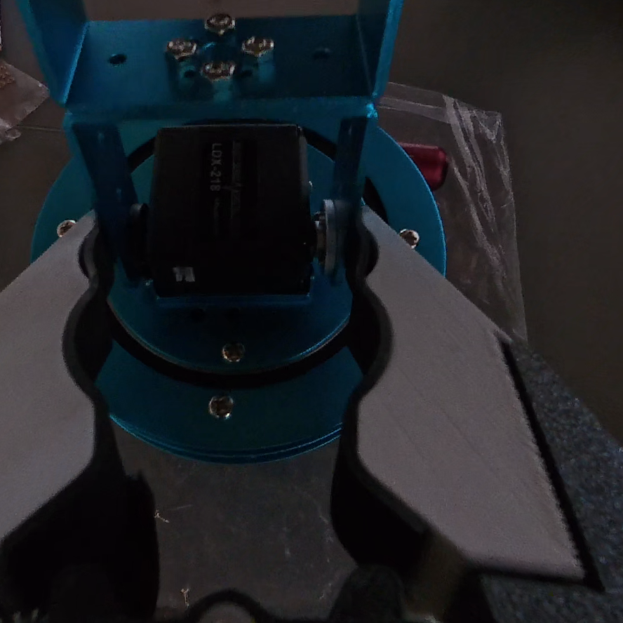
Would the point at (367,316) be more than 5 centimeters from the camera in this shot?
Yes.

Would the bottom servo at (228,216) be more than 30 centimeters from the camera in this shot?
No.

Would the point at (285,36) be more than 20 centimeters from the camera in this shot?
No.

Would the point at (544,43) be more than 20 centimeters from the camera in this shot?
Yes.

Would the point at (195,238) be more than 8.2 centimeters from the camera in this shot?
Yes.

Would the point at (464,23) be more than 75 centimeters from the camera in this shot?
No.

